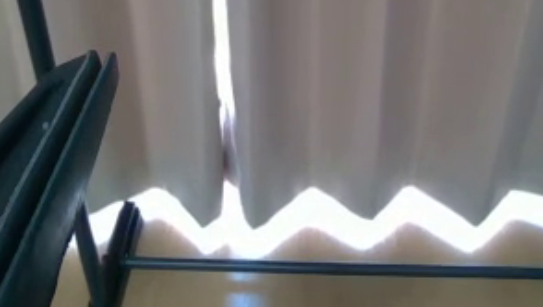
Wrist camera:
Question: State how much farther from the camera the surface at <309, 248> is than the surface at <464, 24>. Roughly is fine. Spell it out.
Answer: Twenty centimetres

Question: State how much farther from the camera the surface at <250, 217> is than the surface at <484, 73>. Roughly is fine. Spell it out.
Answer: Seventeen centimetres

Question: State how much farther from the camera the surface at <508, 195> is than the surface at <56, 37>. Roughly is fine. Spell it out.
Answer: Twenty-two centimetres

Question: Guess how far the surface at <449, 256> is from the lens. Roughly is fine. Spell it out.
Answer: Ninety-six centimetres

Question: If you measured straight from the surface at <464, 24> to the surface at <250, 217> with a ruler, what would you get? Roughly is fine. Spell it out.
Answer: Forty-four centimetres

